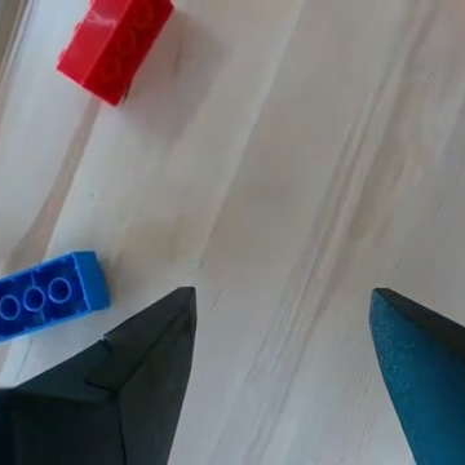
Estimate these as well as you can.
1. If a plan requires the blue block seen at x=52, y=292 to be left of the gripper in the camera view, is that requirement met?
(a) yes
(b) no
a
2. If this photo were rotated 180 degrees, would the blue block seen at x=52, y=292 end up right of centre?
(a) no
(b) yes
b
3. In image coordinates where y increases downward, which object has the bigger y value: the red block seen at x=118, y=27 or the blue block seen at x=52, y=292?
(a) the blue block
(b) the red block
a
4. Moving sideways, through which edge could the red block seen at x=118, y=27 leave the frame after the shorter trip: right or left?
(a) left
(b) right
a
